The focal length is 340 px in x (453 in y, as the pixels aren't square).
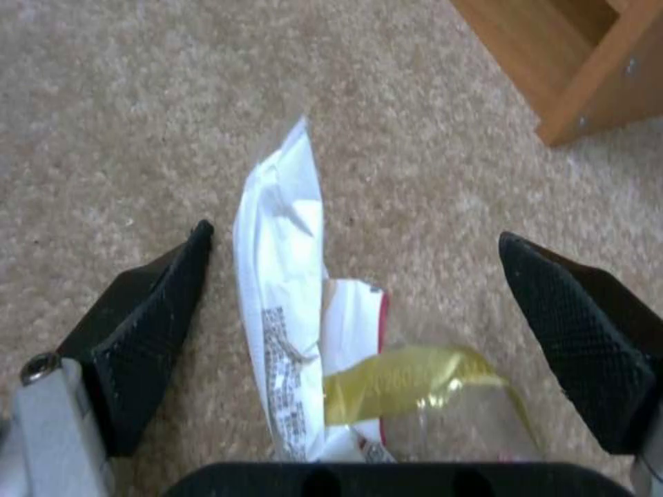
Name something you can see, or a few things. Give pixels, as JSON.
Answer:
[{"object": "white wrapper", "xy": [290, 297]}]

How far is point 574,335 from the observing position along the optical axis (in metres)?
0.089

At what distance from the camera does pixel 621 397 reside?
0.076 m

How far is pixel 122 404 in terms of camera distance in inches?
2.92

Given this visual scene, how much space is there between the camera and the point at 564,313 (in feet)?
0.301

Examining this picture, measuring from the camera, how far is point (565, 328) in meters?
0.092

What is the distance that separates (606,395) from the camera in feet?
0.262

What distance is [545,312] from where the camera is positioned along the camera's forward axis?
10.0 centimetres
